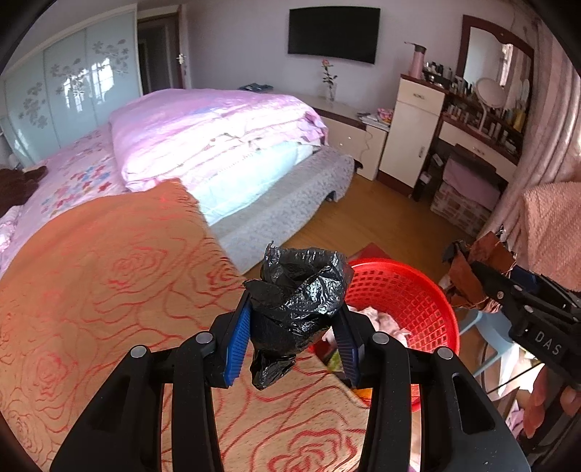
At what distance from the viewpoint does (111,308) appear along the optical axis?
0.548 feet

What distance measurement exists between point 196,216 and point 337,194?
0.997 m

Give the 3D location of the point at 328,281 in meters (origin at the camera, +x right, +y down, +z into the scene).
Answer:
(0.016, 0.017, 0.093)

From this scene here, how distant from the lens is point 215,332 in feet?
0.252

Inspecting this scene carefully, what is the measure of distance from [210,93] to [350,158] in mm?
877

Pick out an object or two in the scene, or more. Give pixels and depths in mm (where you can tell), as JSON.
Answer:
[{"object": "pink duvet", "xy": [218, 126], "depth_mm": 625}, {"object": "orange rose-patterned bedspread", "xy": [109, 290], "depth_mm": 180}, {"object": "red mesh basket", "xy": [410, 297]}, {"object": "crumpled black plastic bag", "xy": [299, 309], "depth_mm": 89}]

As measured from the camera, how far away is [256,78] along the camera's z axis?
83.07 inches

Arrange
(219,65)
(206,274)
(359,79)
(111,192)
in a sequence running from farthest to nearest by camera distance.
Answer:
(219,65) > (359,79) > (111,192) > (206,274)

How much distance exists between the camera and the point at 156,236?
238mm

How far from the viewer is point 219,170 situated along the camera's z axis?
677 millimetres

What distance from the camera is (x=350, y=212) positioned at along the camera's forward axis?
121.0 centimetres

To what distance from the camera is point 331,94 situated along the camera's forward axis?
1.538 metres

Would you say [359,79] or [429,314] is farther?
[359,79]

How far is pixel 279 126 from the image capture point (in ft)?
2.596

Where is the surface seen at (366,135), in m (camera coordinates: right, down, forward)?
(0.506, -0.703, 1.310)

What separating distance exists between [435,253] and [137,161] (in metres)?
1.350

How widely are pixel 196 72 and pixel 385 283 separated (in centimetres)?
413.0

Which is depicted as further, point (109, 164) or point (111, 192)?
point (109, 164)
